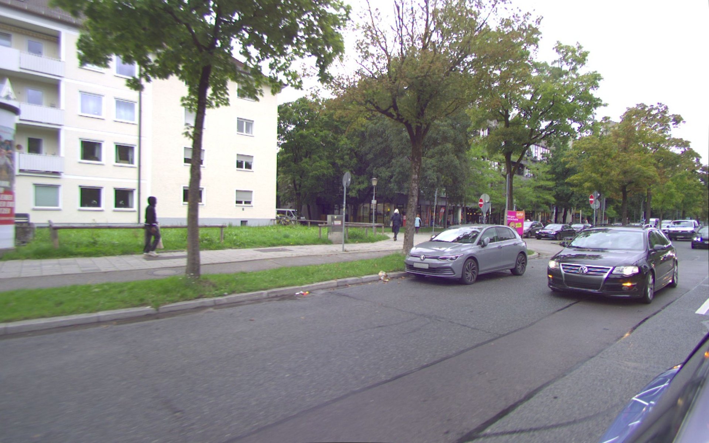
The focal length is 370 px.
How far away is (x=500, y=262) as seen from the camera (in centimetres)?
989

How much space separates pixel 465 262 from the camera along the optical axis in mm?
8853

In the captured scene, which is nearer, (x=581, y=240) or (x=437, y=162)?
(x=581, y=240)

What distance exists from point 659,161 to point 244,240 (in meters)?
30.7

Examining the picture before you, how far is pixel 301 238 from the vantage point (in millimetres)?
16249

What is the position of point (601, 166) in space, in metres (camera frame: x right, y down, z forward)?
(16.30, -3.15, 23.75)

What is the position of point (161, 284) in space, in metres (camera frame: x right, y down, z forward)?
(-3.66, 1.26, 7.10)

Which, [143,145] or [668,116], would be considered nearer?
[143,145]

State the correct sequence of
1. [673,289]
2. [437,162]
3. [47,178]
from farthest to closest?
[437,162]
[47,178]
[673,289]

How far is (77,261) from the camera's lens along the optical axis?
975 cm

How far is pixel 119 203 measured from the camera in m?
29.3

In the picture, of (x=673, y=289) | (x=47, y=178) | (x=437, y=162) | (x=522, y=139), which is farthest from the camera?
(x=437, y=162)

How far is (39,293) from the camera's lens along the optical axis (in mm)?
6293

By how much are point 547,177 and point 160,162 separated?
52.2 m

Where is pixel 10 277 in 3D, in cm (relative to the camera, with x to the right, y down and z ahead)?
(-699, 119, 756)

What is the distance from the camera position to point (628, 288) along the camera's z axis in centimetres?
669

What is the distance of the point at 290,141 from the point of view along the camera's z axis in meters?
36.4

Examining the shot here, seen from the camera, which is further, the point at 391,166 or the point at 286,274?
the point at 391,166

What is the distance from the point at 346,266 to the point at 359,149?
100ft

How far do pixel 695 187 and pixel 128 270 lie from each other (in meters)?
53.5

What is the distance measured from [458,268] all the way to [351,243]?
27.5 feet

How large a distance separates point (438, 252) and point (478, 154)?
33387mm

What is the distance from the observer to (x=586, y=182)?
30.2m
